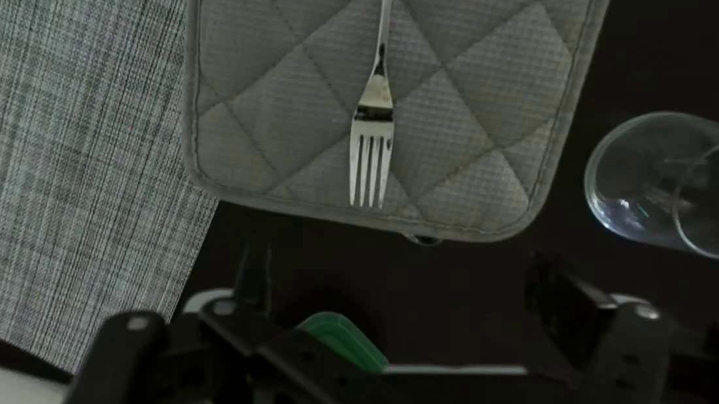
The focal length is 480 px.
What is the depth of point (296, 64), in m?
0.252
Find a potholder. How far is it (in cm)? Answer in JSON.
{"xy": [493, 34], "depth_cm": 24.0}
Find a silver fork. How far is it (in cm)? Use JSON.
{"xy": [373, 126], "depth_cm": 25.5}
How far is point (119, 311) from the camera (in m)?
0.419
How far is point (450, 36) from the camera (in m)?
0.242
